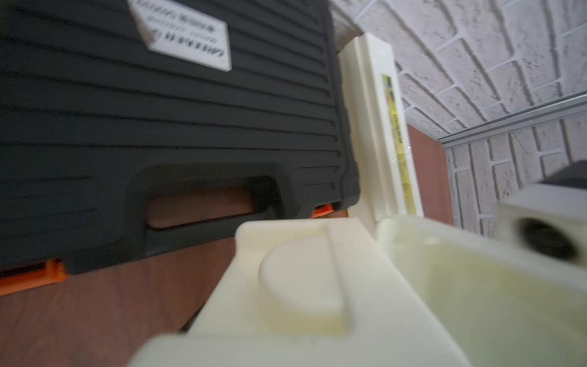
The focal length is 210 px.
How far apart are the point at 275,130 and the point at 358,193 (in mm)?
126

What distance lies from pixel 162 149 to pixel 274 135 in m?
0.092

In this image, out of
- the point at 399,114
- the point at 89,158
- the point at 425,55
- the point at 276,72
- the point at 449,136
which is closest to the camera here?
the point at 89,158

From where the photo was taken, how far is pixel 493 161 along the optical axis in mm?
608

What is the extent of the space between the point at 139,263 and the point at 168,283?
3.1 cm

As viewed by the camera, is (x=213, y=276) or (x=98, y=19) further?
(x=213, y=276)

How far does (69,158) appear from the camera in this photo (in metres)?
0.110

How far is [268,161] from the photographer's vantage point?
0.601 feet

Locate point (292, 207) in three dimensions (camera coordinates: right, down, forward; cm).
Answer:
(0.2, 1.8, 19.5)

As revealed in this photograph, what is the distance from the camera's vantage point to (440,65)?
0.402 m

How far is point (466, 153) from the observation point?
2.166ft

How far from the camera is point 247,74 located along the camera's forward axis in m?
0.182

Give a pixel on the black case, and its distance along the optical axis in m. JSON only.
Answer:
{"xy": [158, 111], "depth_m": 0.138}

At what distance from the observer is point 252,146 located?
0.579 ft

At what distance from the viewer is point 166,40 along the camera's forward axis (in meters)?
0.146

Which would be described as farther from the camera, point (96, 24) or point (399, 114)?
point (399, 114)

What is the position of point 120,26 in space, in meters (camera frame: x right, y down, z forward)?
(-0.108, -0.097, 0.131)

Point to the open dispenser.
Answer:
(301, 285)

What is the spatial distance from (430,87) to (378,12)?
0.818 ft

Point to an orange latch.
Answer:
(31,279)
